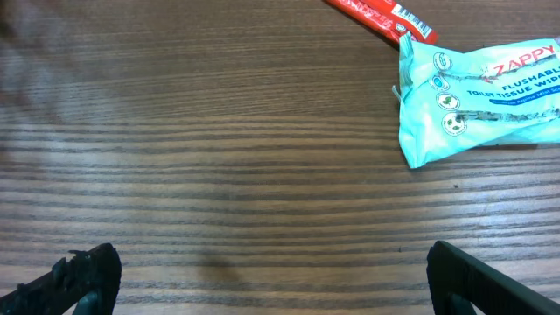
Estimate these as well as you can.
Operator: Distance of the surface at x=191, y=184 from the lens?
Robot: It's about 17 centimeters away.
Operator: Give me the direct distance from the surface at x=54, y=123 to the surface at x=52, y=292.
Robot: I get 15 centimeters.
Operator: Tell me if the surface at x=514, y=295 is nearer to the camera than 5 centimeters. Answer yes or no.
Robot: No.
